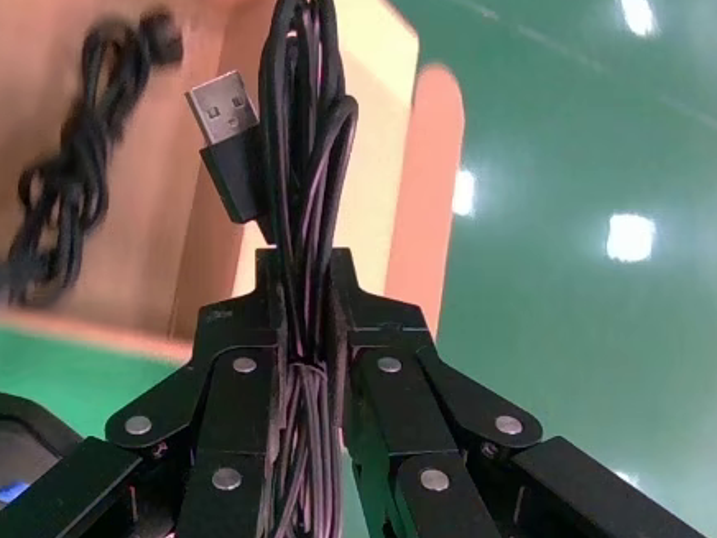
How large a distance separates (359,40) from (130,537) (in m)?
0.482

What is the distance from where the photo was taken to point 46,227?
0.364 m

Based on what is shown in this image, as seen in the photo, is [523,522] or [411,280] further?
[411,280]

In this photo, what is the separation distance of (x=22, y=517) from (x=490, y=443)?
2.42 inches

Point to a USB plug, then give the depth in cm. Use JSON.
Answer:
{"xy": [226, 129], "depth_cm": 14.9}

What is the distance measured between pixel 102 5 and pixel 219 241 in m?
0.153

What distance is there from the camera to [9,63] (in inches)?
14.39

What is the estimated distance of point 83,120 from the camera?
374 mm

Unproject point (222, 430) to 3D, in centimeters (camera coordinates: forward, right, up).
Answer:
(9.7, -1.9, -2.2)

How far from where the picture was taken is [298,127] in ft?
0.472

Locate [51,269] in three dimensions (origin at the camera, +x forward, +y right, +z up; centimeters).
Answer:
(36.2, -16.2, 0.0)

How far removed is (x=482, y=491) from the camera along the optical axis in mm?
104

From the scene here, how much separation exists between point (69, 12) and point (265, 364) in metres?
0.351

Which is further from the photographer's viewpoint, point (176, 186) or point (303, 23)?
point (176, 186)

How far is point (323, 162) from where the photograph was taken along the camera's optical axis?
142mm

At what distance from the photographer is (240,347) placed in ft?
0.393

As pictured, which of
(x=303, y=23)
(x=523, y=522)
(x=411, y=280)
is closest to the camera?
(x=523, y=522)

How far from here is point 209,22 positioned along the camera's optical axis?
443 millimetres
